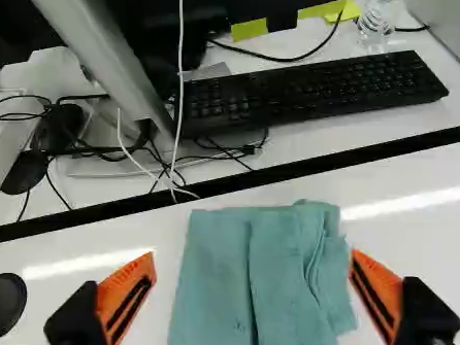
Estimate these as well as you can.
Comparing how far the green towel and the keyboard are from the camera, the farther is the keyboard.
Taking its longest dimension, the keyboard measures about 41.8 cm.
